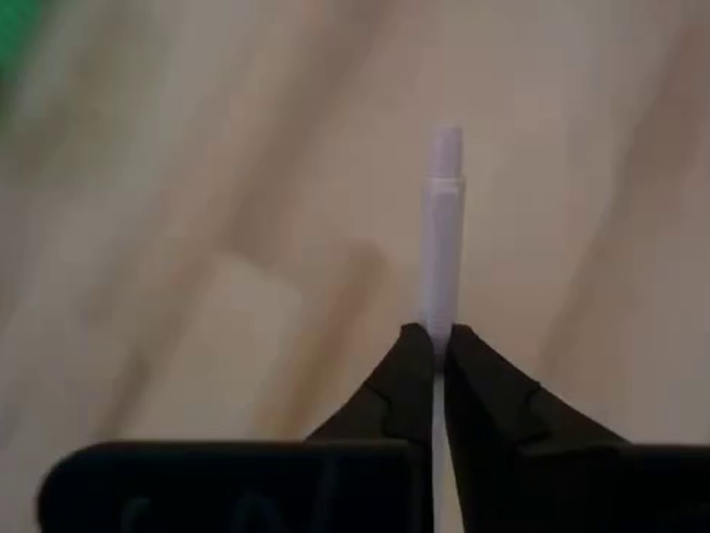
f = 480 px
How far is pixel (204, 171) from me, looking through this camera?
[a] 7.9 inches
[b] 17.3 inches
a
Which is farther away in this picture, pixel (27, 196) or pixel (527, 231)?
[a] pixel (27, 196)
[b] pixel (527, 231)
a
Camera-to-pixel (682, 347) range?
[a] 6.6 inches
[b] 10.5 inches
a
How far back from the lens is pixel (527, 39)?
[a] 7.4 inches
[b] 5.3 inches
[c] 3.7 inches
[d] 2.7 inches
a
